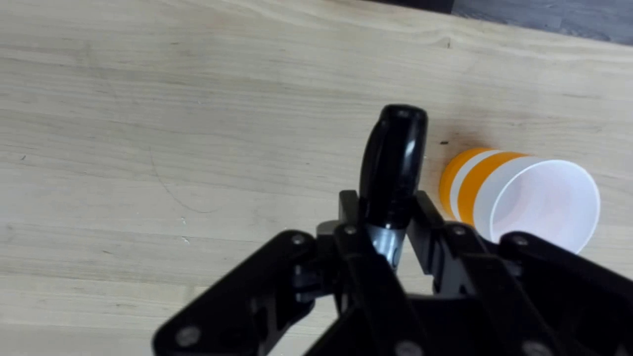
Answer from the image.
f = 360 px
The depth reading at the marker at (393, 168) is 14 cm.
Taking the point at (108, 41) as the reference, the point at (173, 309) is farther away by 5 cm.
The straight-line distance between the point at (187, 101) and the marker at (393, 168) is 18 cm.
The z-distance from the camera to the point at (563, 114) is 30 cm.
